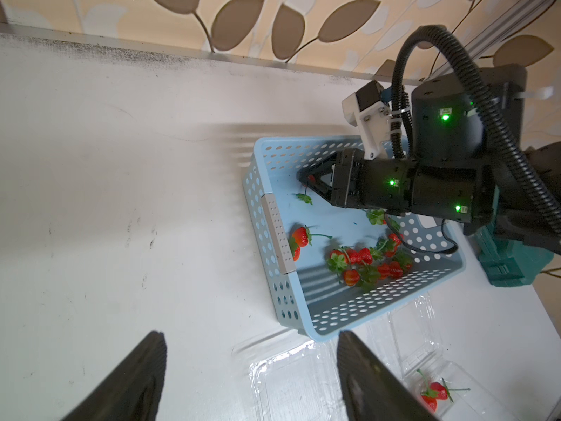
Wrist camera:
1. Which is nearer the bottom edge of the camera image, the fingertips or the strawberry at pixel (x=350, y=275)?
The fingertips
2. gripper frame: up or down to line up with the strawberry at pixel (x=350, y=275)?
Down
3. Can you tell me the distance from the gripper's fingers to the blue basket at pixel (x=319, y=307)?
Roughly 247 millimeters
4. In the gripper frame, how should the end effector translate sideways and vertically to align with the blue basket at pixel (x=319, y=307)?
90 millimeters right, 164 millimeters down
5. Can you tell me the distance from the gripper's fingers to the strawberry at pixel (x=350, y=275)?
Roughly 288 millimeters
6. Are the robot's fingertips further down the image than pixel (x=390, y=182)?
Yes
